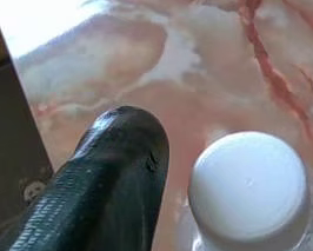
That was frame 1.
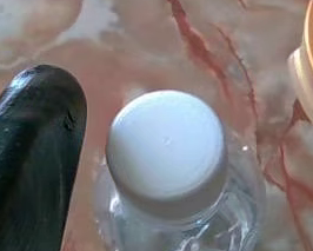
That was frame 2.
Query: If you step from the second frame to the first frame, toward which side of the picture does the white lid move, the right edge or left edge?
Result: Right edge.
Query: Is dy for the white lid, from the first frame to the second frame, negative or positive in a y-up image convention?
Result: Positive.
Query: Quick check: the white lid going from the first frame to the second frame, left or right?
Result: Left.
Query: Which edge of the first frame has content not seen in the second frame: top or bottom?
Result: Top.
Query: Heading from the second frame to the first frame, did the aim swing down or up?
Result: Up.
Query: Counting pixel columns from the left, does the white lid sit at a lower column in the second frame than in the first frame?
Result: Yes.
